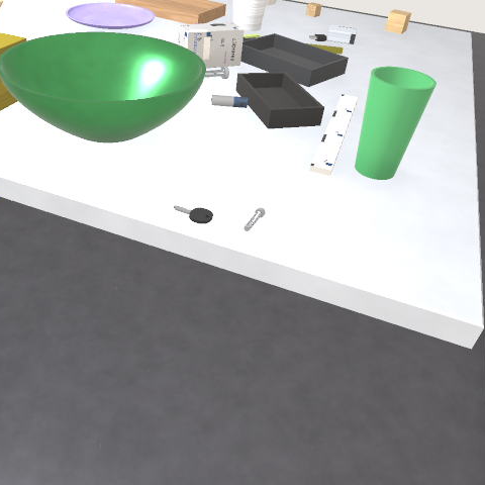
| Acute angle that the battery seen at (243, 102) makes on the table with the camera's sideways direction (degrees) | 2 |
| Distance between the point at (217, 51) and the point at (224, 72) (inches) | 2.3 |
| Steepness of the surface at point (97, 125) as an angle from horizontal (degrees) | 51 |
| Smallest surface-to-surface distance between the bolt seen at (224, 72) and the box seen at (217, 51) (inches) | 1.5 |
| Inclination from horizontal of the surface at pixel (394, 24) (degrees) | 90 |
